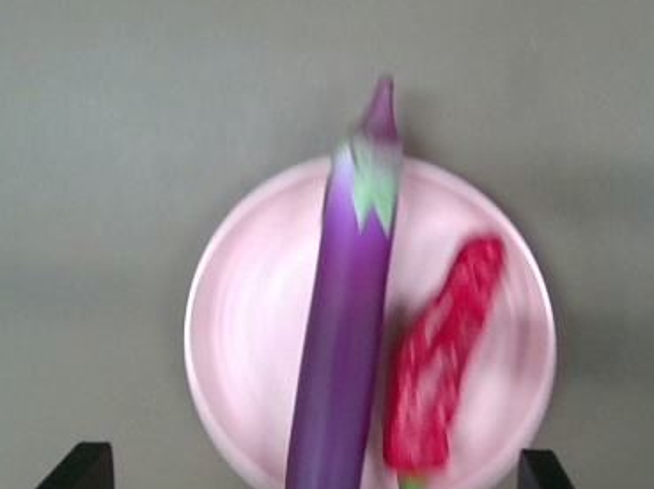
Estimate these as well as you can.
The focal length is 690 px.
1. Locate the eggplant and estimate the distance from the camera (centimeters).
x=339, y=364, 34.1 cm
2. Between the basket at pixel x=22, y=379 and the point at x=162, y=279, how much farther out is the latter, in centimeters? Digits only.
No basket in this image.
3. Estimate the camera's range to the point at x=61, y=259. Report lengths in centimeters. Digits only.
41.2
